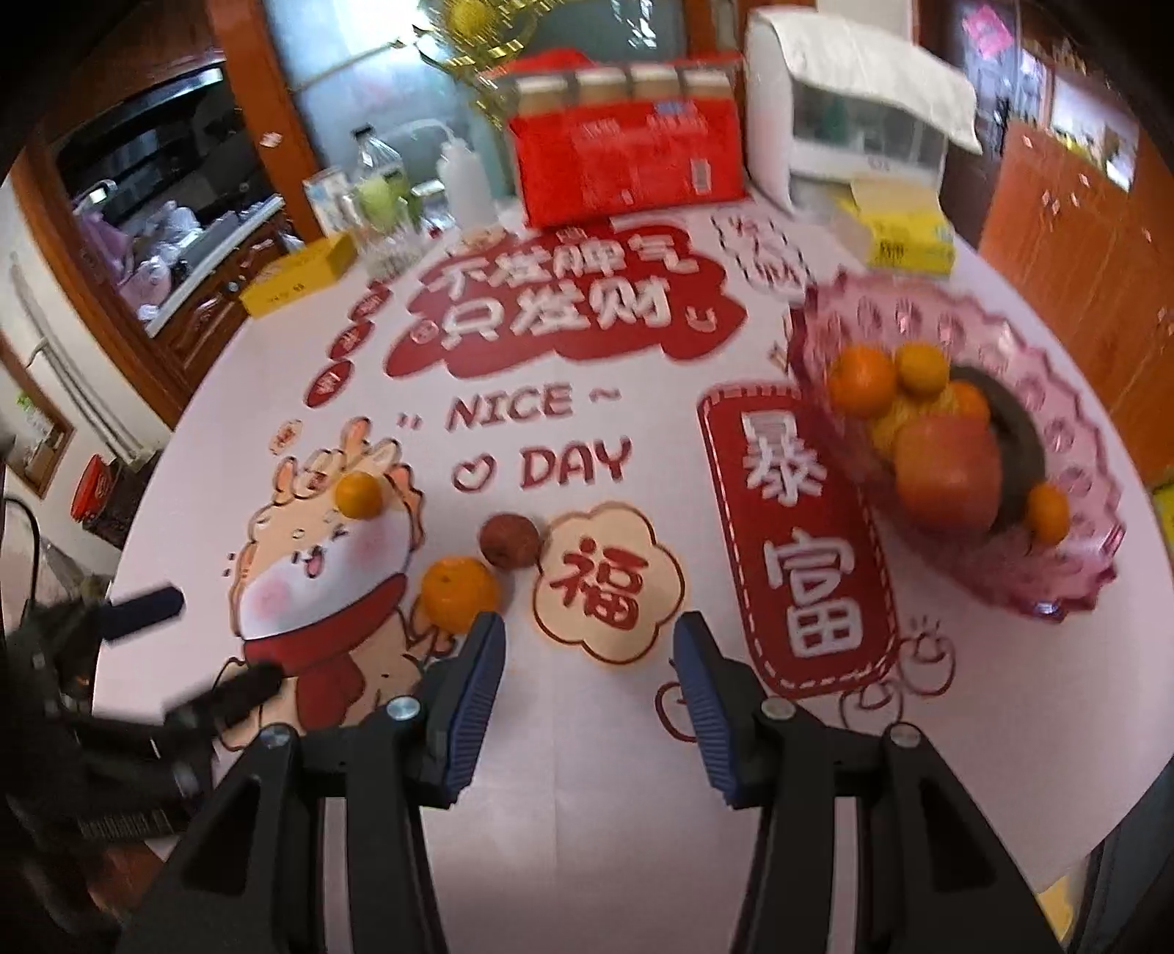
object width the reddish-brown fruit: 3.2 centimetres.
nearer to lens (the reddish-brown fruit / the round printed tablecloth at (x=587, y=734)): The round printed tablecloth.
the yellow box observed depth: 47.2 centimetres.
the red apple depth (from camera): 15.3 centimetres.
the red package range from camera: 39.6 centimetres.
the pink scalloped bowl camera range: 24.5 centimetres.
